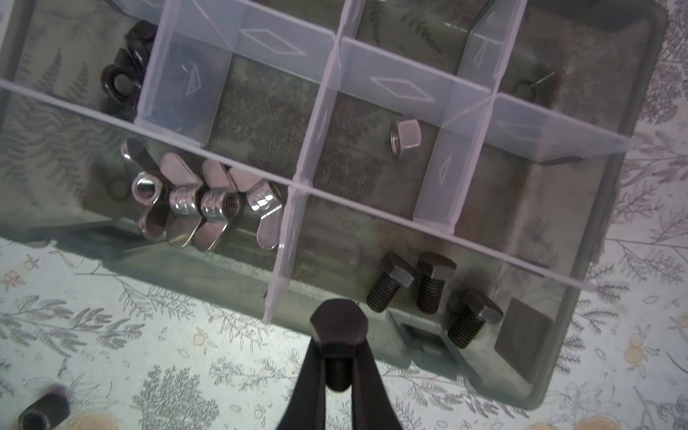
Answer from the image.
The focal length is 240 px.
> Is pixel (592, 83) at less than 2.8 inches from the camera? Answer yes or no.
No
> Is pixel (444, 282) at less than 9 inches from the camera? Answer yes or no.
Yes
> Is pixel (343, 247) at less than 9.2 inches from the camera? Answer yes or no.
Yes
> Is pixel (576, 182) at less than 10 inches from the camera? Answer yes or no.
Yes
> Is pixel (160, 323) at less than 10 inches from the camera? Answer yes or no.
Yes
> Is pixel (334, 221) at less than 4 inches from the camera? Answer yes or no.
No
